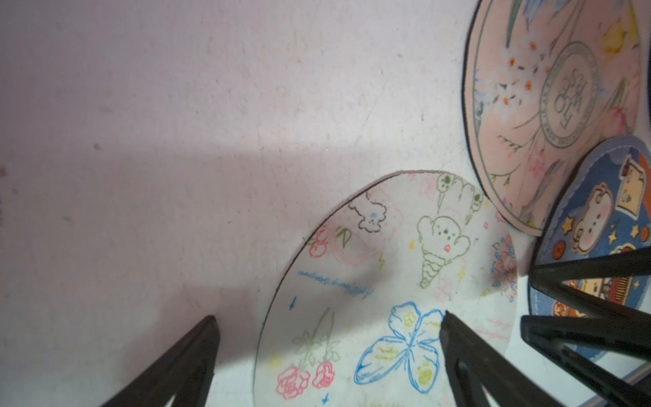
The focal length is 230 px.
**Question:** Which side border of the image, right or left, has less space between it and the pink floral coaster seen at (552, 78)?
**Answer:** right

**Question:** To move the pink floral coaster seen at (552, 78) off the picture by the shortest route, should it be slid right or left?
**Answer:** right

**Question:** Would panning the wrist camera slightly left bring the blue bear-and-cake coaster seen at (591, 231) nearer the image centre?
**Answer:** no

